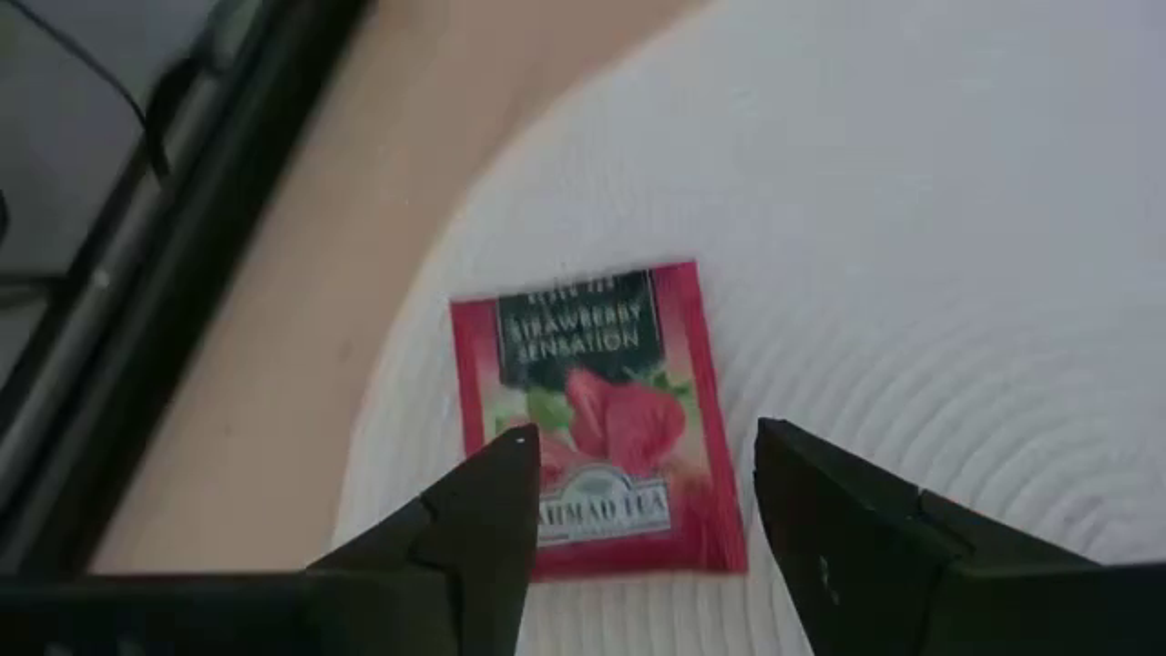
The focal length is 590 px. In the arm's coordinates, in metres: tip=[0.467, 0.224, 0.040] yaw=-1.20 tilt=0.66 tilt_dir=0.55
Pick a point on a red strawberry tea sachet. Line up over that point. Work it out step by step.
Red strawberry tea sachet: pixel (585, 361)
Where the gripper would land: (648, 451)
Gap right in the image: about -0.014 m
Gap up in the image: about 0.020 m
Image right, in the arm's axes = (cos(yaw), sin(yaw)) = (cos(-1.20), sin(-1.20)) = (0.362, -0.932)
Image up, in the arm's axes = (-sin(yaw), cos(yaw)) = (0.932, 0.362)
Move = gap right * image right + gap up * image up = -0.014 * (0.362, -0.932) + 0.020 * (0.932, 0.362) = (0.014, 0.020) m
Goal = tip + move = (0.467, 0.224) + (0.014, 0.020) = (0.481, 0.244) m
Distance to move = sqrt(0.014^2 + 0.020^2) = 0.024 m
Lined up already (within 0.02 m)? 0.024 >= 0.02, so no
